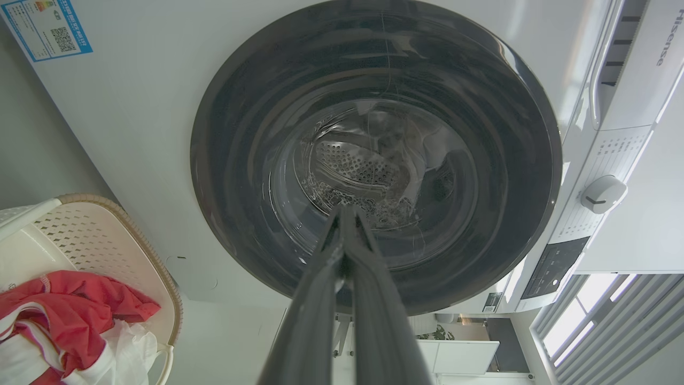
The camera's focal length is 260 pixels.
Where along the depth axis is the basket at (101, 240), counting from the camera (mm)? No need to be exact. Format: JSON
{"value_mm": 385}
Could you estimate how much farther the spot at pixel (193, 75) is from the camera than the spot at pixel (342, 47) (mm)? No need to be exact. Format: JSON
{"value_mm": 64}
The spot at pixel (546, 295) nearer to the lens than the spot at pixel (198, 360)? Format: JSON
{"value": true}
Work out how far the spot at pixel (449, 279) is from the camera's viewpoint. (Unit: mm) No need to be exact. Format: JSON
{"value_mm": 458}
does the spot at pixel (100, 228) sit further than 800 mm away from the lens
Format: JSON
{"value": false}
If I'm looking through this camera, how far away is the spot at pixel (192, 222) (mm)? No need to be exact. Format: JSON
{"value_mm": 520}
